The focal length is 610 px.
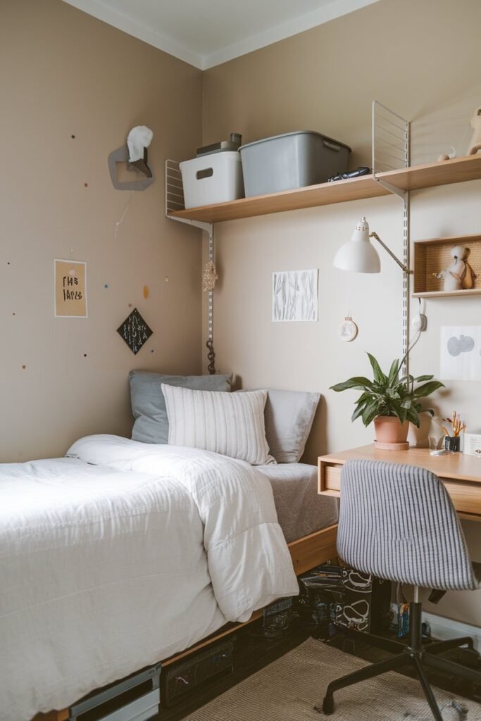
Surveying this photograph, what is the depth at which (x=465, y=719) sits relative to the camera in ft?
6.57

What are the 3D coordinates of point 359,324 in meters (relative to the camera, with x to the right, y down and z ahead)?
(0.56, -0.17, 2.87)

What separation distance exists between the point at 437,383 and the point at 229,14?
2051 mm

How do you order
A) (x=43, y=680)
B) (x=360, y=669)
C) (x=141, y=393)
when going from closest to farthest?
1. (x=43, y=680)
2. (x=360, y=669)
3. (x=141, y=393)

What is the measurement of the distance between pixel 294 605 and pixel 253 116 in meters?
2.46

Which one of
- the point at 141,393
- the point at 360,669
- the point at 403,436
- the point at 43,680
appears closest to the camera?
the point at 43,680

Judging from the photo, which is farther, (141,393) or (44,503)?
(141,393)

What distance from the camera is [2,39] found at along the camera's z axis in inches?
100

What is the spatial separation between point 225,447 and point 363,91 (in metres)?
1.76

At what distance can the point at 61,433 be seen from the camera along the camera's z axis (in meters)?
2.82

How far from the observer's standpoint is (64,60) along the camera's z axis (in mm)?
2787

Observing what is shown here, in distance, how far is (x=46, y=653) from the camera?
1.57 m

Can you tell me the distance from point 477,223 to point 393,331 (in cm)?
57

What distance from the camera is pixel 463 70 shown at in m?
2.54

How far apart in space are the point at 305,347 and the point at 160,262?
90 centimetres

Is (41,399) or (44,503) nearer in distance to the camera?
(44,503)

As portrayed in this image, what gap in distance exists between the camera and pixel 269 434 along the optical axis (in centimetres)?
291

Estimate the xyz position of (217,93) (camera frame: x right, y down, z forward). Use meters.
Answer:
(-0.13, -1.49, 3.43)

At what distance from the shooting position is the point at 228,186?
3.03 metres

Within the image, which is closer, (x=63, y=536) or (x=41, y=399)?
(x=63, y=536)

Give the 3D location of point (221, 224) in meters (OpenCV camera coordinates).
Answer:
(-0.11, -0.76, 3.42)

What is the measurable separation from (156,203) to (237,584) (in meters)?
2.04

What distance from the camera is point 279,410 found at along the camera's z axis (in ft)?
9.65
